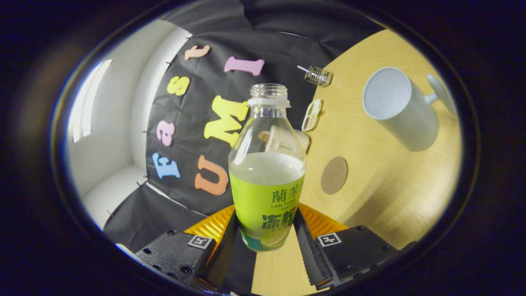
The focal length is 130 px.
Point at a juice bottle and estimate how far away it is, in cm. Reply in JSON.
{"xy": [267, 172], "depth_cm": 7.9}
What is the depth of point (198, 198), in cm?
92.5
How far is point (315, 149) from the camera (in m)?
0.499
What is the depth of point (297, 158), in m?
0.086
